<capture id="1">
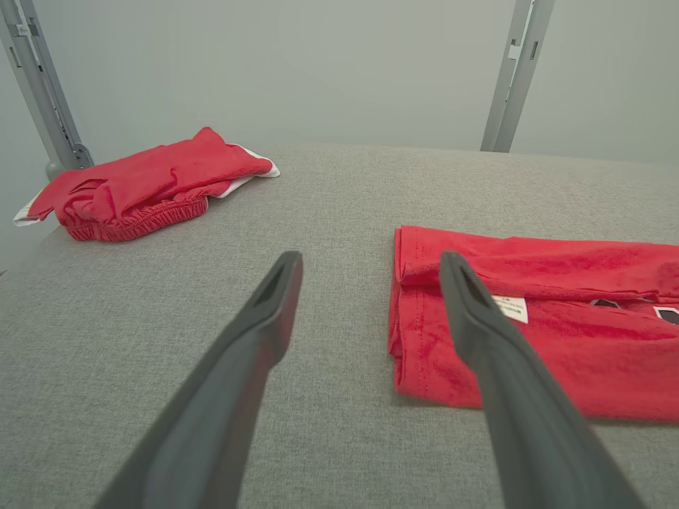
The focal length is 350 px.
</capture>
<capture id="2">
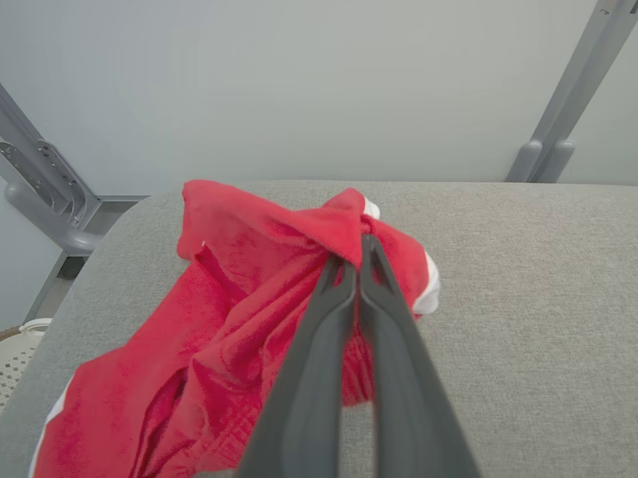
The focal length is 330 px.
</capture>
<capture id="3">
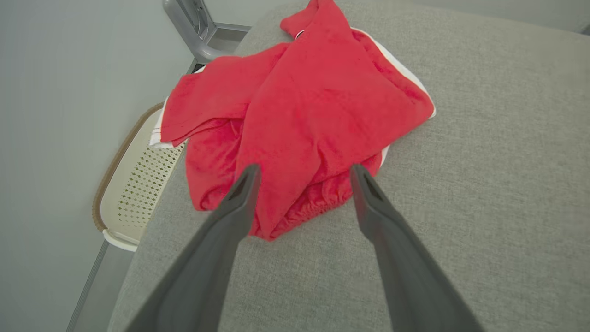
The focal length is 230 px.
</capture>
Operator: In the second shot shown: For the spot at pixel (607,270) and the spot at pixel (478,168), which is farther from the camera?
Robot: It would be the spot at pixel (478,168).
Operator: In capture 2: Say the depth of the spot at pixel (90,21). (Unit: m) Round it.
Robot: 0.49 m.
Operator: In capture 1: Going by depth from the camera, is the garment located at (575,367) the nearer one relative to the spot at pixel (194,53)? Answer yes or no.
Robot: yes
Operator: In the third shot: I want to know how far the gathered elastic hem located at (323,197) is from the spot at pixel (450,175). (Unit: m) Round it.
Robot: Close to 0.10 m.
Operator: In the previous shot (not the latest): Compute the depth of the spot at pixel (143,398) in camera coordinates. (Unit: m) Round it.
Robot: I'd estimate 0.21 m.
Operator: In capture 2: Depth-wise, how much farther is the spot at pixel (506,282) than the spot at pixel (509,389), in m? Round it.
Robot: The gap is 0.05 m.
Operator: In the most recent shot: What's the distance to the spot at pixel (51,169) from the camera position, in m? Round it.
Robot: The camera is 0.35 m from the spot at pixel (51,169).
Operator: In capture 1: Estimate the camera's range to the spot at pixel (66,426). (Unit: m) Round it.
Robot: Looks like 0.19 m.
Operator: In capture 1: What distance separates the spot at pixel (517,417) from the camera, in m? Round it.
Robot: 0.06 m from the camera.
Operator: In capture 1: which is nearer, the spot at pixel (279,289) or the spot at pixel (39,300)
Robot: The spot at pixel (279,289) is nearer.
